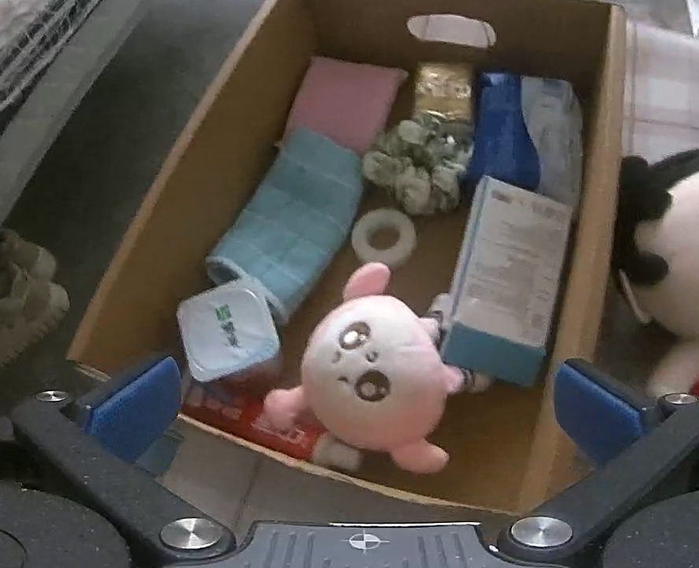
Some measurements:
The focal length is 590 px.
Q: what depth is point [474, 107] at
A) 18.1 inches
B) 12.4 inches
A: A
Q: What's the depth of point [670, 446] in this frame?
A) 1.7 inches
B) 2.9 inches
A: B
Q: In this picture, how far from the camera is point [380, 463]?
A) 8.3 inches
B) 14.4 inches
A: B
Q: Find the distance between point [471, 13] and point [304, 293].
A) 6.1 inches
B) 17.0 inches
C) 10.2 inches
A: C
